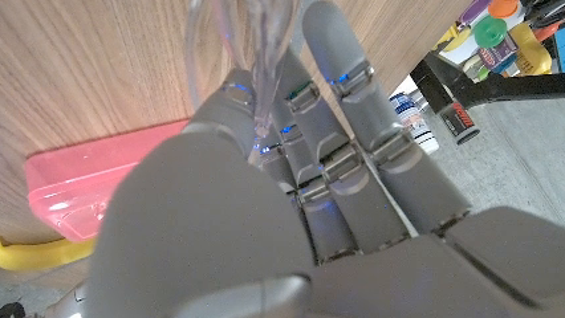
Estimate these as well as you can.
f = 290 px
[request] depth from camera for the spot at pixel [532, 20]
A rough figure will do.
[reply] Approximately 0.95 m.
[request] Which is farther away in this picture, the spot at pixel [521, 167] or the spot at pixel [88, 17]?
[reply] The spot at pixel [521, 167].
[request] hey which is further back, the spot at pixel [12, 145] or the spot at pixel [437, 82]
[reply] The spot at pixel [437, 82].
